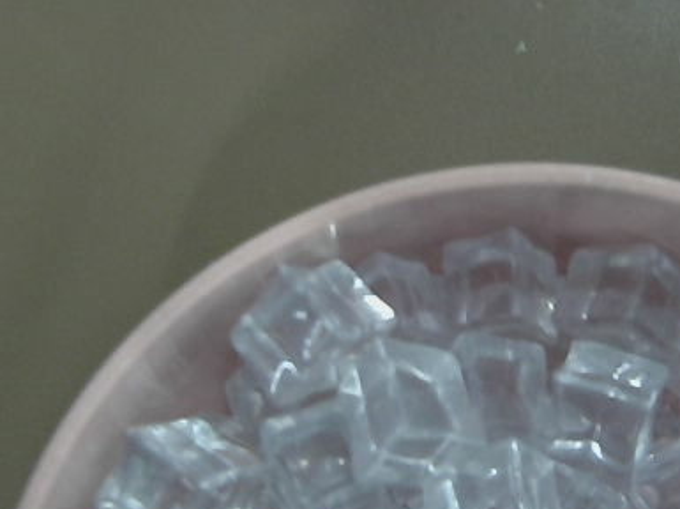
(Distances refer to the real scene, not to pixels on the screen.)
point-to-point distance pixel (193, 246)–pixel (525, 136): 10.5 cm
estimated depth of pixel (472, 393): 17.7 cm
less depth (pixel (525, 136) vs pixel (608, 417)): Pixel (608, 417)
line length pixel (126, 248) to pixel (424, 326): 11.3 cm
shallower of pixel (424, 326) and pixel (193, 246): Pixel (424, 326)
